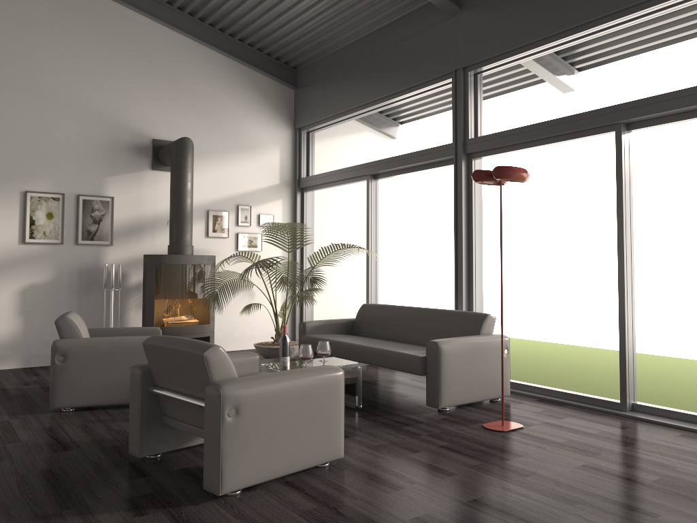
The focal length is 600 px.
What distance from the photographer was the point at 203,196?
7.80 metres

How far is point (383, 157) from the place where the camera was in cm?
956

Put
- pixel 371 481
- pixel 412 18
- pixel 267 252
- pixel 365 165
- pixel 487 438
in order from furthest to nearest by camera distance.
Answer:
pixel 267 252, pixel 365 165, pixel 412 18, pixel 487 438, pixel 371 481

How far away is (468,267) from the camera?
19.3 ft

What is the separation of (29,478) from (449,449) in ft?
7.62

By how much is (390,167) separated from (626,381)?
3393 millimetres

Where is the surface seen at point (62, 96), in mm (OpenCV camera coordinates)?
(-3255, -1615, 6876)

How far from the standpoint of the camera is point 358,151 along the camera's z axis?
30.4ft

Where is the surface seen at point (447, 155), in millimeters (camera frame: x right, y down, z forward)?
(1005, -837, 6120)

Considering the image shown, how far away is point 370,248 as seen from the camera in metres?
7.24

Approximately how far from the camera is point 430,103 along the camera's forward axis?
875 cm

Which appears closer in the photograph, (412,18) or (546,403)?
(546,403)

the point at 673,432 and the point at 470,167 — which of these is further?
the point at 470,167

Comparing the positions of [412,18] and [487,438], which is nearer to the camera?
[487,438]

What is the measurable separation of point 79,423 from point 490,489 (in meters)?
2.87

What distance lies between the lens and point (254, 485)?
9.65 feet

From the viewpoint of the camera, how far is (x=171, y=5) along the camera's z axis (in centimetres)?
759

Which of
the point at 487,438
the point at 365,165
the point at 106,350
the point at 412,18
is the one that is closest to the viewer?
the point at 487,438

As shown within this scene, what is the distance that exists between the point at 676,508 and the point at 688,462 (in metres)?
0.79

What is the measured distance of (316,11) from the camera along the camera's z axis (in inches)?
279

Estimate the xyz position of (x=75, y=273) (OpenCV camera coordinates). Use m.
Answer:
(-3.11, 0.40, 6.88)

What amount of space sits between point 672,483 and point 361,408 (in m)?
2.24

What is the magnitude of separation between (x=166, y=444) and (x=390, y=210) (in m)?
6.56
